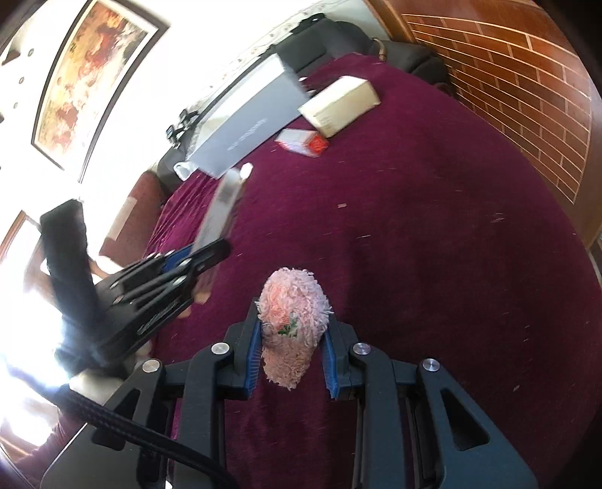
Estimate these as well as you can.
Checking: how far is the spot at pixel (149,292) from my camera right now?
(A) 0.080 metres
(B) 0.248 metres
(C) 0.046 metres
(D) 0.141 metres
D
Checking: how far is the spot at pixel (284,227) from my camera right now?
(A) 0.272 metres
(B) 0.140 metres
A
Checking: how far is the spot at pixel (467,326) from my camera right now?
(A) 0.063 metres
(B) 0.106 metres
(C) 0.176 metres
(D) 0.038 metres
B
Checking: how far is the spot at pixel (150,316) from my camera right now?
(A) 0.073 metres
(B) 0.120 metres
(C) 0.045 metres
B
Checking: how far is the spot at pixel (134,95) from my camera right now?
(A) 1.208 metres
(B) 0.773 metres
A
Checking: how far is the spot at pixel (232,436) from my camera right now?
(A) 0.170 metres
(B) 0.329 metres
A
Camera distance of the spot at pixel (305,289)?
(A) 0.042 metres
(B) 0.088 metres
B
